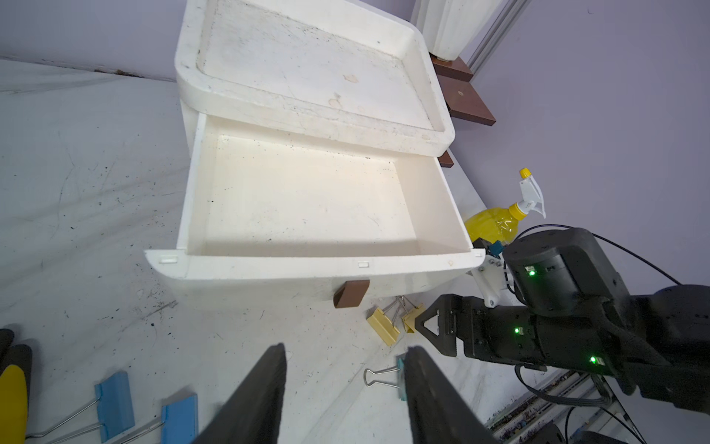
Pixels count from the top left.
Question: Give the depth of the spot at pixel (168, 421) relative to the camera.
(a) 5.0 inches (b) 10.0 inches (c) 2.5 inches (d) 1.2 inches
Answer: b

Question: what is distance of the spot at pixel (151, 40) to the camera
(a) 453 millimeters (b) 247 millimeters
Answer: a

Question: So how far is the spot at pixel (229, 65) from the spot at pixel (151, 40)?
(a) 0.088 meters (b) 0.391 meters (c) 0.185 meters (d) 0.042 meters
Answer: b

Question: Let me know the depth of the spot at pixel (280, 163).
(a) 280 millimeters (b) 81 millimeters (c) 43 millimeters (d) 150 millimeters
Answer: a

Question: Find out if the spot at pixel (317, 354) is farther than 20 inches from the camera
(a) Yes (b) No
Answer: b

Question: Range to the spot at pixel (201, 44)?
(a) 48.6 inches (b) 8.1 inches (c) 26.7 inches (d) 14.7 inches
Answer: b

